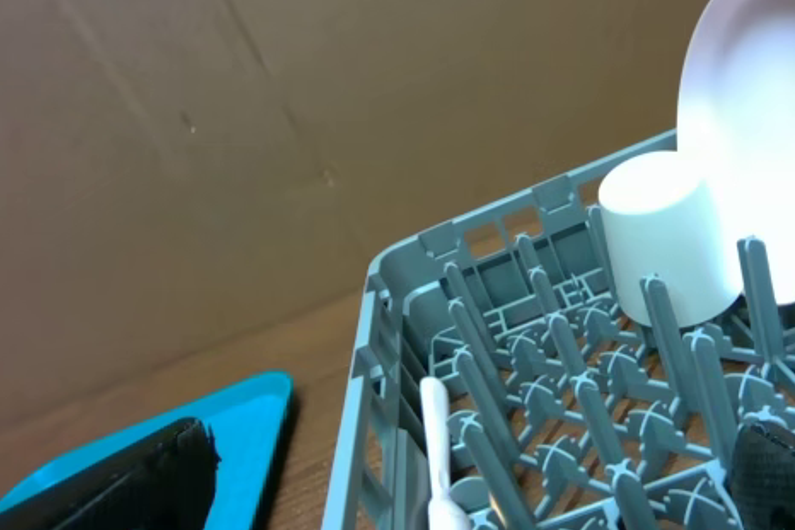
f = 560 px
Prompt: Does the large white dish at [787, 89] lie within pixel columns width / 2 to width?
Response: yes

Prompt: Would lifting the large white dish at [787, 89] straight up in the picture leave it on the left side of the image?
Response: no

